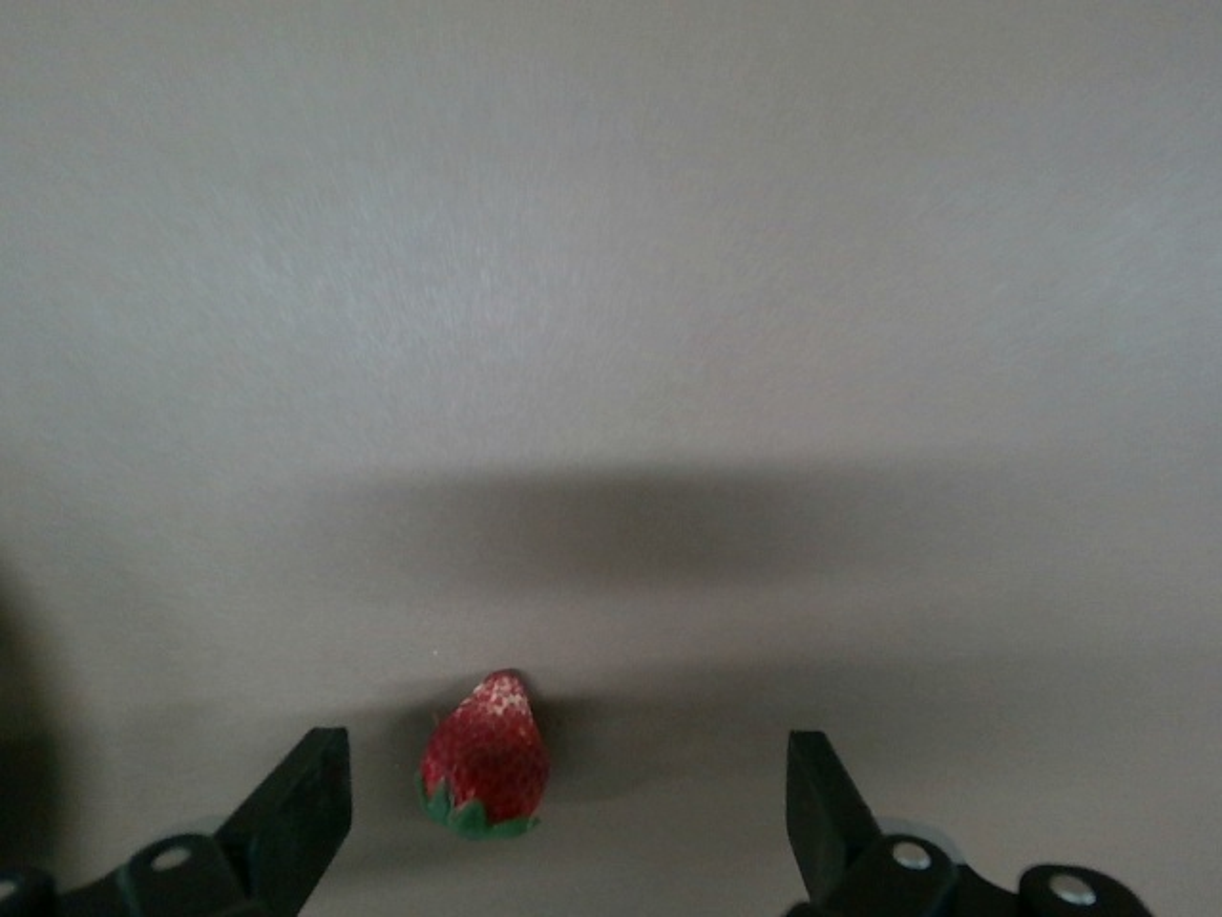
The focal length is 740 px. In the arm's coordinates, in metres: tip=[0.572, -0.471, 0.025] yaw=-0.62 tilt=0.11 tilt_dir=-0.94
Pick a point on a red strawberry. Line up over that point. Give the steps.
Red strawberry: at (482, 774)
Spot straight below the gripper: (566, 695)
Gap right in the image ~ -0.020 m
Gap up in the image ~ -0.008 m
Image right, in the arm's axes = (cos(yaw), sin(yaw)) = (cos(-0.62), sin(-0.62)) = (0.814, -0.581)
Image up, in the arm's axes = (-sin(yaw), cos(yaw)) = (0.581, 0.814)
Move = gap right * image right + gap up * image up = -0.020 * (0.814, -0.581) + (-0.008) * (0.581, 0.814) = (-0.021, 0.005) m
Goal = tip + move = (0.572, -0.471) + (-0.021, 0.005) = (0.551, -0.466) m
Length of the move = sqrt((-0.021)**2 + 0.005**2) = 0.022 m
Lined up already (within 0.02 m)? 0.022 >= 0.02, so no
